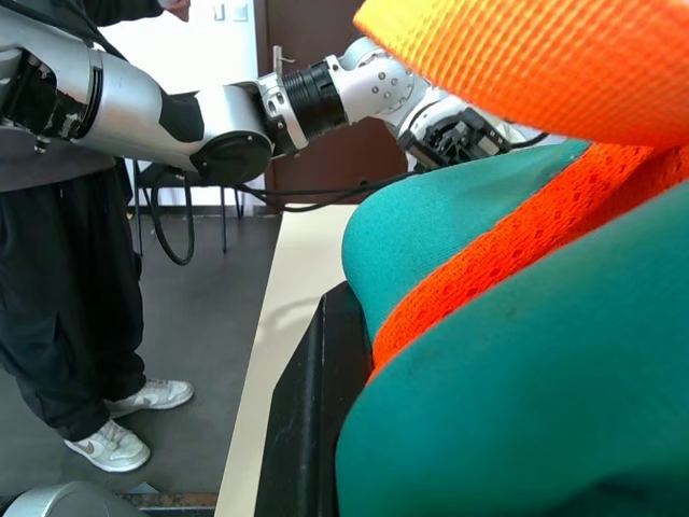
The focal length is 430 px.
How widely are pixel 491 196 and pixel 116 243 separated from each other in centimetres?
97.6

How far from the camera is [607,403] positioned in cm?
4.6

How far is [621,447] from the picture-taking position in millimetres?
46

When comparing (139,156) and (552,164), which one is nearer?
(552,164)

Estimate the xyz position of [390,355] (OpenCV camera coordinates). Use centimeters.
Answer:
(0.8, 1.4, 6.3)

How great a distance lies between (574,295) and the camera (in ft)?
0.150

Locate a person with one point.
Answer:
[65, 269]

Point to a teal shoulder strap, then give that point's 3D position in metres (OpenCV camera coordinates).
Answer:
[451, 238], at (0.019, -0.003, 0.071)

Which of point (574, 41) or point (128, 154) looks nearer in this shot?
point (574, 41)

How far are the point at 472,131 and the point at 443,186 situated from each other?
0.249 metres

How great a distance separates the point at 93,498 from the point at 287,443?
0.402m

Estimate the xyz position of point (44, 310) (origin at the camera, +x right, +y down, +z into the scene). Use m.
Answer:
(-0.554, 0.101, 0.798)

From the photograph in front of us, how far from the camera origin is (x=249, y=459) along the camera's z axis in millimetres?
291

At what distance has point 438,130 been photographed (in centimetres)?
31.3

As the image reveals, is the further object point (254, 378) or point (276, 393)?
point (254, 378)

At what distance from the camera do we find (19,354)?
32.31 inches

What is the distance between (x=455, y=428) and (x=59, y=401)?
1088mm

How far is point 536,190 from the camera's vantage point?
0.222ft

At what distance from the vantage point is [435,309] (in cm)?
6.2
